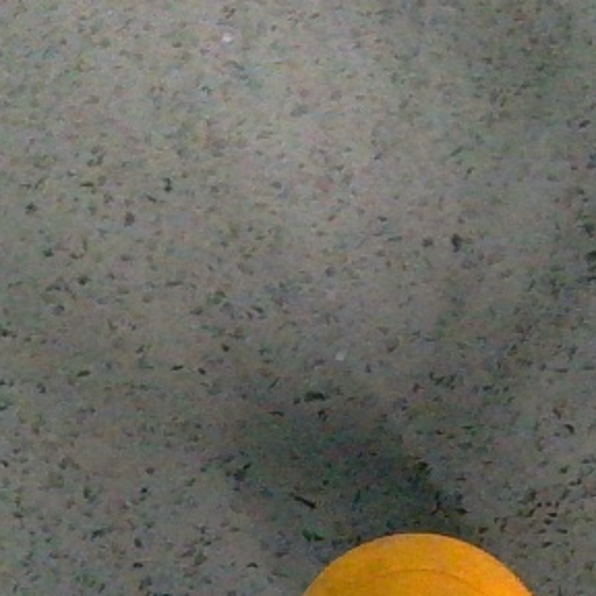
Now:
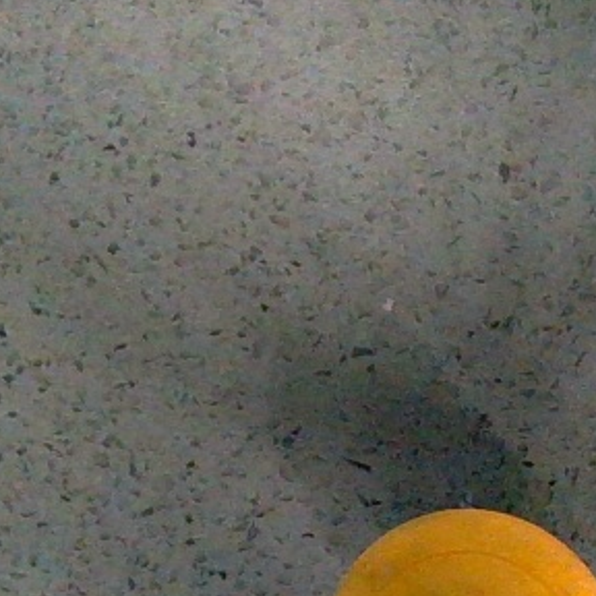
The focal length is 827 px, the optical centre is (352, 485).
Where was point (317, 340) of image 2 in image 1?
[273, 382]
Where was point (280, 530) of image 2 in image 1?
[225, 559]
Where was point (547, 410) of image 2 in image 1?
[482, 463]
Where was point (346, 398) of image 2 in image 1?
[297, 438]
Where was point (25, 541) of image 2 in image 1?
out of view
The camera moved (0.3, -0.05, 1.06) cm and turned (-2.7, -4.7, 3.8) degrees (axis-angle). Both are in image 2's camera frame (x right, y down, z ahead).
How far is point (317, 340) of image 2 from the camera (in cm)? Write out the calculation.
Same point in image 1: (273, 382)
Lens distortion: small
With the camera's turn undone = (273, 382) rotated by (2.7, 4.7, -3.8) degrees = (333, 346)
Shift in x = 333 - 317 = 16 px
Pixels from centre = 333 - 352 = -19 px
Depth = (focal length · move right - pixels from centre · move ahead) / shift = (827 · 0.3 - (-19) · 1.06) / 16 = (248.1 - (-20.14)) / 16 = 268.24 / 16 = 16.8 cm
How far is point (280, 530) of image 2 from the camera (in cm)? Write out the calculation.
Same point in image 1: (225, 559)
Lens distortion: small
With the camera's turn undone = (225, 559) rotated by (2.7, 4.7, -3.8) degrees = (298, 525)
Shift in x = 298 - 280 = 18 px
Pixels from centre = 298 - 352 = -54 px
Depth = (focal length · move right - pixels from centre · move ahead) / shift = (827 · 0.3 - (-54) · 1.06) / 18 = (248.1 - (-57.24)) / 18 = 305.34 / 18 = 17.0 cm
